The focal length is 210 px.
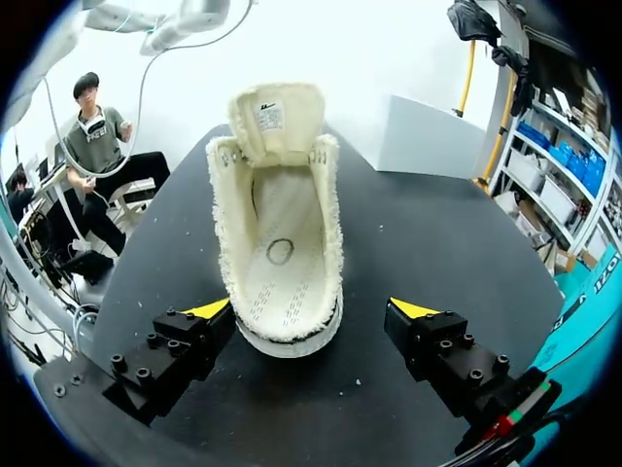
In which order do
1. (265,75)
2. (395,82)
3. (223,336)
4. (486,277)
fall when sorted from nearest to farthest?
(223,336)
(486,277)
(265,75)
(395,82)

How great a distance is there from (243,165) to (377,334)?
0.590ft

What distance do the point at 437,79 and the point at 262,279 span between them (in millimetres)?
1961

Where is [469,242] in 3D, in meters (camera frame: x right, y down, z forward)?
(0.214, 0.015, 0.219)

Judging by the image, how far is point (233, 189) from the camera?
0.146 metres

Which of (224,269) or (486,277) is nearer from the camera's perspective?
(224,269)

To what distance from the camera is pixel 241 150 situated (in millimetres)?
162

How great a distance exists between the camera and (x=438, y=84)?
3.771 ft

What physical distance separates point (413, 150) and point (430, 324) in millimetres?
343

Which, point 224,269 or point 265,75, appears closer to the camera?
point 224,269

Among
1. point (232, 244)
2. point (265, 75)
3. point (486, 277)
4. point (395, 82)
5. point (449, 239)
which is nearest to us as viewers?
point (232, 244)

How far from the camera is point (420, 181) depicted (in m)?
0.334

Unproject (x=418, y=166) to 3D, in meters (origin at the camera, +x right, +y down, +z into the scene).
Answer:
(0.206, -0.126, 0.349)

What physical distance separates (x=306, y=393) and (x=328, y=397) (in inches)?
0.55

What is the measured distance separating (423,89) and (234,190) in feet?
5.977

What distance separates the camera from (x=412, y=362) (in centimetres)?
6.9

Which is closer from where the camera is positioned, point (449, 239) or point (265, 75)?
point (449, 239)

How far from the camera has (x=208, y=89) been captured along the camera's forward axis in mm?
1039

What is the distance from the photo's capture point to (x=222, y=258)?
0.365 feet

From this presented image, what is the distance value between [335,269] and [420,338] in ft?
0.194

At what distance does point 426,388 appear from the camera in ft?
0.320

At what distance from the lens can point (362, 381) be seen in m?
0.107

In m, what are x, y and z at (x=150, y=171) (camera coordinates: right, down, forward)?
(-1.060, -0.389, 0.987)
